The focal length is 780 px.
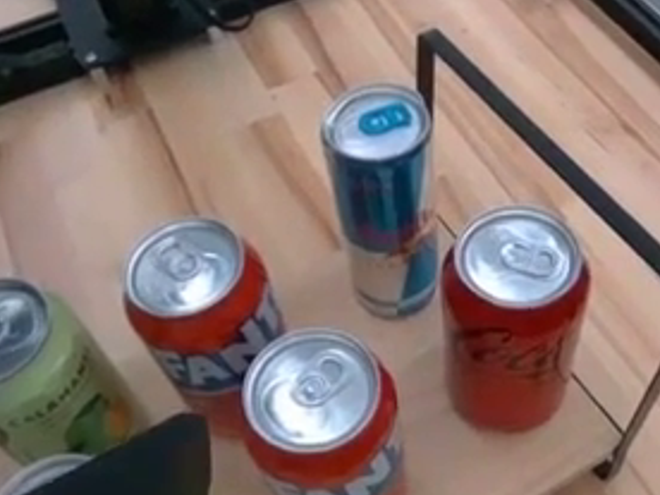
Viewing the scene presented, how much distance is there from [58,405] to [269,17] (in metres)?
0.48

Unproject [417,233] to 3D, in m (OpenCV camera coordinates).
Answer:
(0.047, -0.007, 0.408)

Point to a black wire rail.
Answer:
[606, 209]

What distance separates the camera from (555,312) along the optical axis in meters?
0.32

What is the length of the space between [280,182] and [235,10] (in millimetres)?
213

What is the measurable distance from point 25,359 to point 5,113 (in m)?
0.42

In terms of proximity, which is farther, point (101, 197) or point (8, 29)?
point (8, 29)

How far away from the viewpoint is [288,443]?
293 millimetres

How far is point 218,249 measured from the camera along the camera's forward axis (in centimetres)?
35.4

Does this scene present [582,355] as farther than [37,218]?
No

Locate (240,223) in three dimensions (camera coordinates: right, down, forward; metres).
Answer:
(-0.064, -0.017, 0.582)

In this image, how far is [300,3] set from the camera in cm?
74.1

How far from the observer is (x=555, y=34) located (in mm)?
674

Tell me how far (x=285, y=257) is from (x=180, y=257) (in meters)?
0.20

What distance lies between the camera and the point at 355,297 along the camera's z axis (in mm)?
476

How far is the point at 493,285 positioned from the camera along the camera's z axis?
0.32 m

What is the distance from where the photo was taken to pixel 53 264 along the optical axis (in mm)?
581

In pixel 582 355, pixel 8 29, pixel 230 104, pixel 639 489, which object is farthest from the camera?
pixel 8 29
